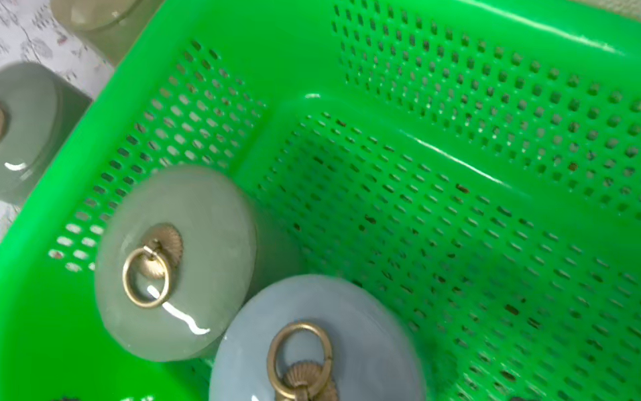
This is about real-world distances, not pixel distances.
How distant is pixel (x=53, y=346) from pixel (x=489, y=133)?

Around 24.3 cm.

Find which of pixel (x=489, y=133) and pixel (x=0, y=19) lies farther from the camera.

Pixel (x=0, y=19).

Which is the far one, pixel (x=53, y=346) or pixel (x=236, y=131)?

Pixel (x=236, y=131).

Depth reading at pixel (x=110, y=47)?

Around 26.9 cm.

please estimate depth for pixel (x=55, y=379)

Around 22.0 cm.

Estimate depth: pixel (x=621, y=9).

Around 16.4 cm.

